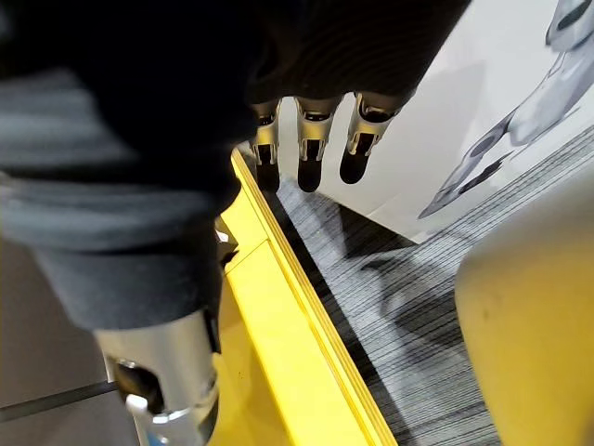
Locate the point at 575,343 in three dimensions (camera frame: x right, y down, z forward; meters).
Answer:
(0.083, 0.031, 0.079)

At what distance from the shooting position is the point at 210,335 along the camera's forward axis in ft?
0.227

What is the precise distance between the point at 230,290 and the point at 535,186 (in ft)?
1.823

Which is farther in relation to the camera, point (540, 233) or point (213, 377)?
point (540, 233)

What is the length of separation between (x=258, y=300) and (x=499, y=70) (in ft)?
1.438

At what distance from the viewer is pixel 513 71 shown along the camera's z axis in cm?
17.9

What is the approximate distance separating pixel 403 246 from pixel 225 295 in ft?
1.185

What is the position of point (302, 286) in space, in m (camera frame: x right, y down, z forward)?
(0.022, 0.088, 0.478)

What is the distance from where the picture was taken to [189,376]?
2.68 inches

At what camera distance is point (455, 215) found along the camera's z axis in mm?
470

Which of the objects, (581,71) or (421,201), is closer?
(581,71)

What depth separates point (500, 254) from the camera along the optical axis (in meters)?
0.109

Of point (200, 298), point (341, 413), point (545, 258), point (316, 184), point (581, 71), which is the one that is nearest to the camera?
point (200, 298)

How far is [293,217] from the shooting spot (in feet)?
2.311

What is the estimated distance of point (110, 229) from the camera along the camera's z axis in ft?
0.150

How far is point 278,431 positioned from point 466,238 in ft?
1.492

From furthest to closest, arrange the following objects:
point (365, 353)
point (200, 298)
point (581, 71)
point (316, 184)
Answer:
point (365, 353) → point (581, 71) → point (316, 184) → point (200, 298)

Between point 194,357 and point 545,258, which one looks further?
point 545,258

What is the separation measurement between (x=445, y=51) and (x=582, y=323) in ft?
0.433

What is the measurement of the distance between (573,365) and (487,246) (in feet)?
0.177

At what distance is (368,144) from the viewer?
4.86 inches

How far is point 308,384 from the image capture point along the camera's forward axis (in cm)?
43.8

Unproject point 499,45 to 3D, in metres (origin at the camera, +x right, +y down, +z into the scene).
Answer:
(0.115, -0.104, 0.150)
